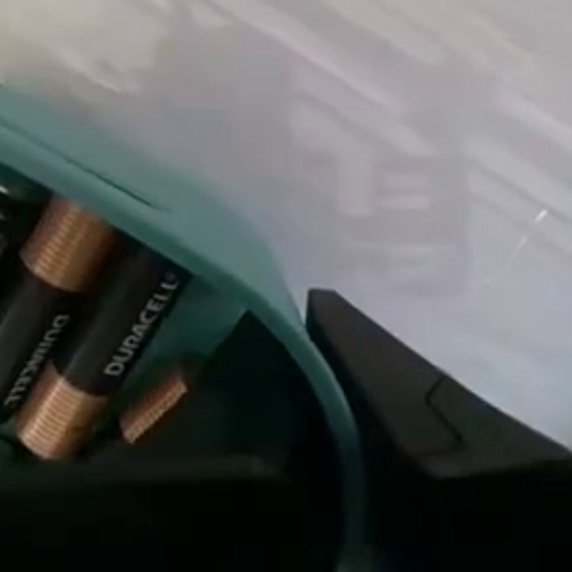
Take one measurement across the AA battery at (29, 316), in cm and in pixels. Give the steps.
Actual size ≈ 1.3 cm
Edge pixels: (1, 299), (62, 337)
Size in pixels = √((62 − 1)² + (337 − 299)²) = 72 px
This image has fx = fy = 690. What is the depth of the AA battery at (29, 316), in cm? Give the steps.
Distance = focal length × actual size / size in pixels = 690 × 1.3 / 72 = 12.5 cm
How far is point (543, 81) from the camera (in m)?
0.144
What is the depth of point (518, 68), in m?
0.143
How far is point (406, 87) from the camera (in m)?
0.143
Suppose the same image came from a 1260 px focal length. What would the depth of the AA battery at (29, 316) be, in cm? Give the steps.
Distance = focal length × actual size / size in pixels = 1260 × 1.3 / 72 = 22.8 cm
